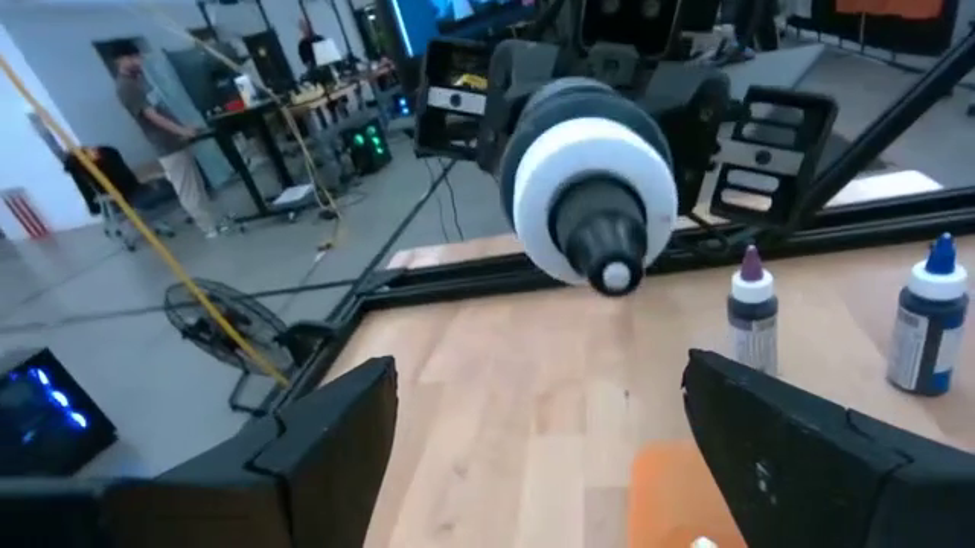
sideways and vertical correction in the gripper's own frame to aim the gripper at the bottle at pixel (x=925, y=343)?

Right: 11.3 inches / down: 3.9 inches.

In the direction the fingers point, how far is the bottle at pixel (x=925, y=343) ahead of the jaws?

Approximately 8.0 inches.

